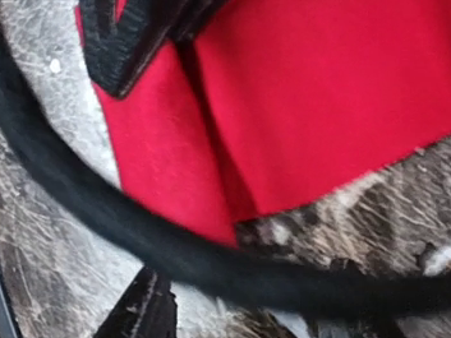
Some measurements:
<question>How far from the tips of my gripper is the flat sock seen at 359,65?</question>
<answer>Distance is 0.08 meters.</answer>
